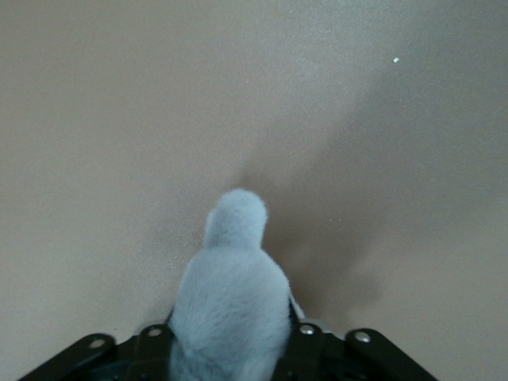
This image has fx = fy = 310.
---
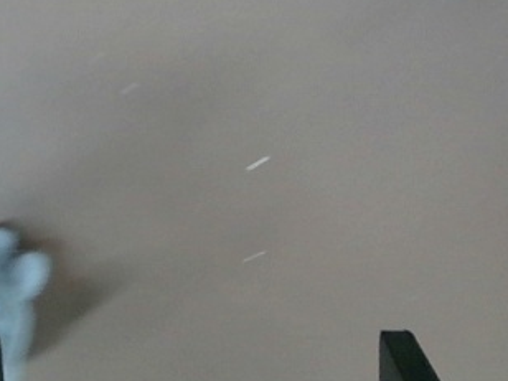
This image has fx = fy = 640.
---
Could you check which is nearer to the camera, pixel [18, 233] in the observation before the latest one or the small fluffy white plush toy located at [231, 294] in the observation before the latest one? the small fluffy white plush toy located at [231, 294] in the observation before the latest one
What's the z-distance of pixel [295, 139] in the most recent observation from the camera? 14.5 inches
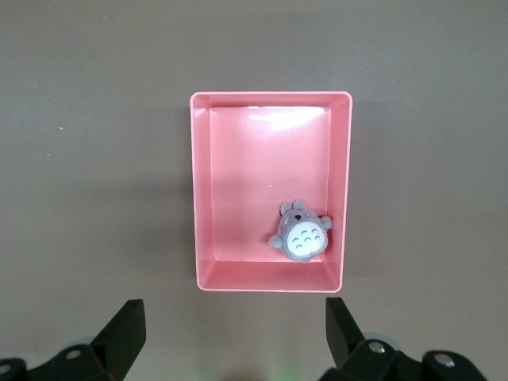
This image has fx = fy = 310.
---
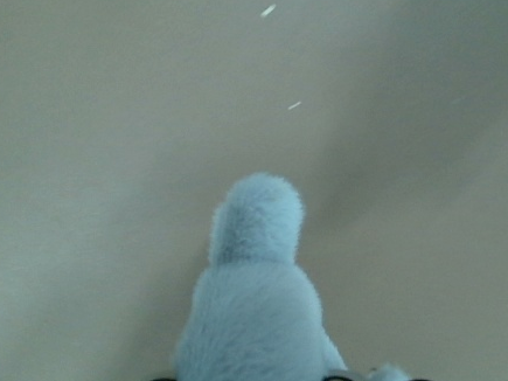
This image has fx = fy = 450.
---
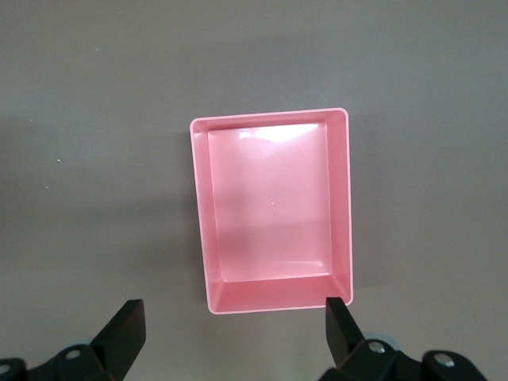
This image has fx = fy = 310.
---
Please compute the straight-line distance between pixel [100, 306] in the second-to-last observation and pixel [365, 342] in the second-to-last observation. 7.5 inches
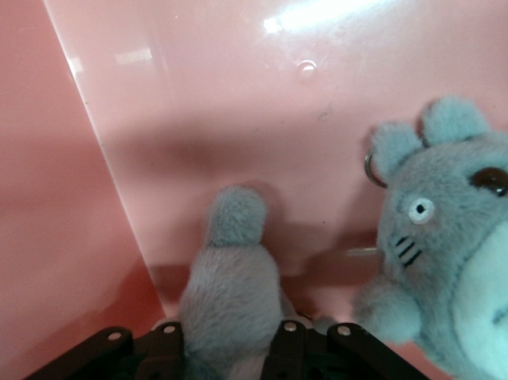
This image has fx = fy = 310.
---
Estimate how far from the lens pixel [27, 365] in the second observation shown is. 16.1 inches
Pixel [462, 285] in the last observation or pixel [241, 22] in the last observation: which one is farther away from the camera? pixel [241, 22] in the last observation
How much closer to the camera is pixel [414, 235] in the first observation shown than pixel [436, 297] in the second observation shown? 9.1 inches
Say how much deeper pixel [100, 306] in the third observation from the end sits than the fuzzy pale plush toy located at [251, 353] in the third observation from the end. 8.4 inches
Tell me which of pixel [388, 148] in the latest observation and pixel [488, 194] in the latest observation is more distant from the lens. pixel [388, 148] in the latest observation
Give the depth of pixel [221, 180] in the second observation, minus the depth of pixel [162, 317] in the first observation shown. 6.8 inches
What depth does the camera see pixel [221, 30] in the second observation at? 13.6 inches
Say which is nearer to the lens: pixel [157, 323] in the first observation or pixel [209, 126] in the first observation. pixel [157, 323] in the first observation
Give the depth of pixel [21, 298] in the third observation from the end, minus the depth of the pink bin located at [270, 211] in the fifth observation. -9.9 inches
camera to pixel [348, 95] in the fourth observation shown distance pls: 10.9 inches
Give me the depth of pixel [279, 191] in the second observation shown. 14.9 inches
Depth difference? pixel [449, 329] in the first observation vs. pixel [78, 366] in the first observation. 3.2 inches
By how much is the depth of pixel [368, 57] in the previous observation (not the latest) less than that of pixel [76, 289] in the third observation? 3.4 inches
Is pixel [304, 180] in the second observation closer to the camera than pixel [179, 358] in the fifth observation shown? yes
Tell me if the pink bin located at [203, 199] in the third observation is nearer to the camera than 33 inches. yes
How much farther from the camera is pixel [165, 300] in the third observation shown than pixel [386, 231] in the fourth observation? 12.8 inches
